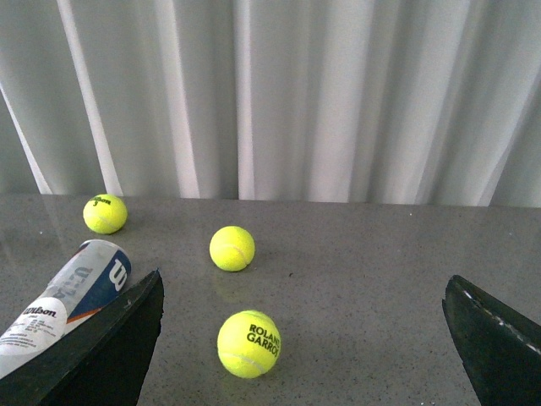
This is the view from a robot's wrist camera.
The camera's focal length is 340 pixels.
Distance-wise, which is closer to the fingertips: the ball at pixel (248,336) or the can at pixel (89,282)? Answer in JSON. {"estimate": "ball"}
